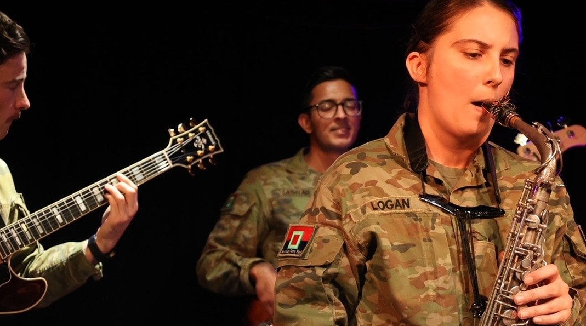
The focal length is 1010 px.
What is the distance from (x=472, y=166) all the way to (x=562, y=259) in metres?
0.37

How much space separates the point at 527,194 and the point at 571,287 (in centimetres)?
29

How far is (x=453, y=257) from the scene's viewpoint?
276 centimetres

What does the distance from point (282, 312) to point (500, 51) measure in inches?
37.9

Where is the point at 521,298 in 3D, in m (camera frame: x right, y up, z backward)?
(0.57, -0.34, -2.51)

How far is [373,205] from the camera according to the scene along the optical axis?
276 centimetres

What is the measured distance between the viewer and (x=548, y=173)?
286 centimetres

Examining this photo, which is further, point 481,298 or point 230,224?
point 230,224

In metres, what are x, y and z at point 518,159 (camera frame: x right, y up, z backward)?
(0.68, 0.01, -3.08)

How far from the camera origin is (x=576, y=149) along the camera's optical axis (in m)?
7.34

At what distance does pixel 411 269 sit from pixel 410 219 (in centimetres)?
14

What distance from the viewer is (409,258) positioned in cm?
270

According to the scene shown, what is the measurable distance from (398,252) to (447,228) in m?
0.18

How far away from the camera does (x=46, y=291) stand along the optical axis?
13.2 ft

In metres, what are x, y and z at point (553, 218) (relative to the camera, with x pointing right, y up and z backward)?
(0.73, -0.16, -2.85)

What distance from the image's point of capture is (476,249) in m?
2.80

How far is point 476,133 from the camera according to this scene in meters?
2.89

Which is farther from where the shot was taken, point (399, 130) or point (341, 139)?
point (341, 139)

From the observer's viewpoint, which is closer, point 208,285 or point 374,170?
point 374,170

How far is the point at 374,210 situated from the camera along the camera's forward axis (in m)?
2.75

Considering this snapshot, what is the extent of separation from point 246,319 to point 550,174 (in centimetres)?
308
